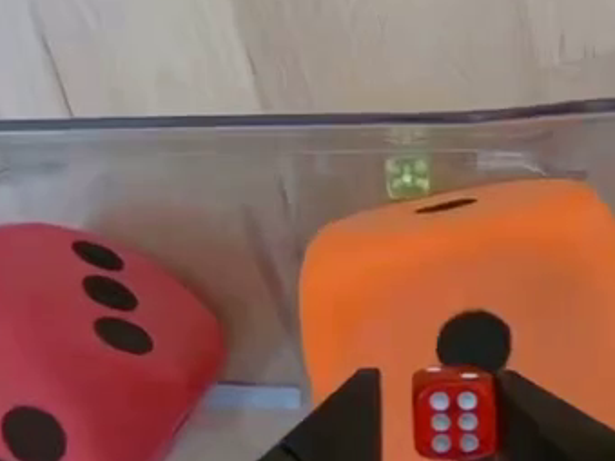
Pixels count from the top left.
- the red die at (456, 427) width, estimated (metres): 0.013
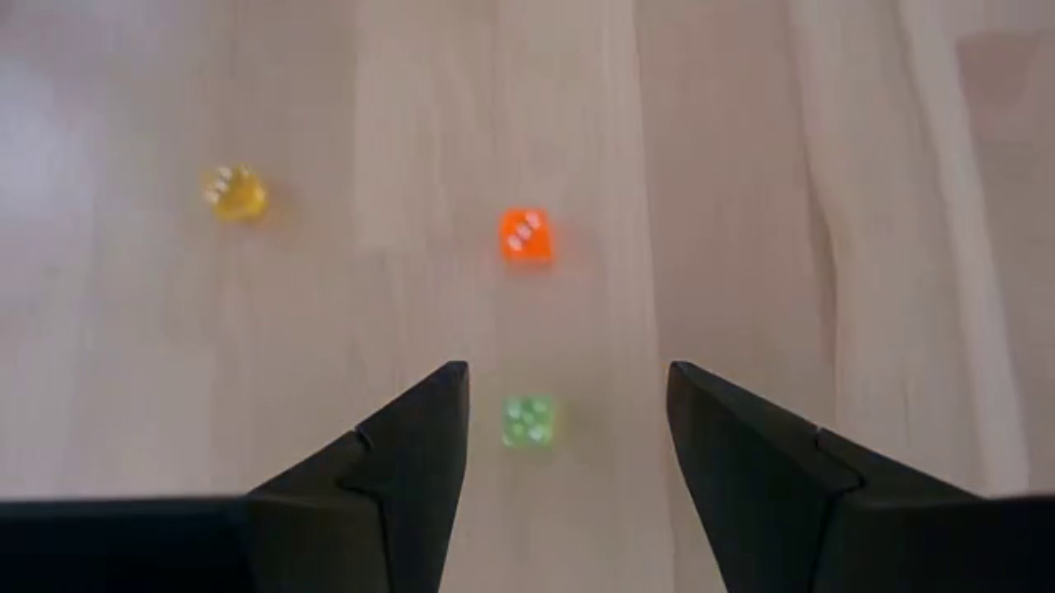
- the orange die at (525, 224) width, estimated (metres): 0.015
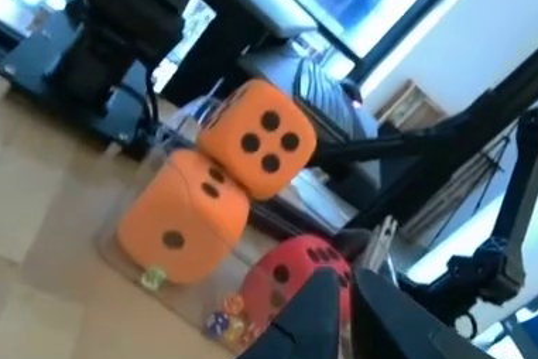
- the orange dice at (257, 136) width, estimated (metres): 0.088
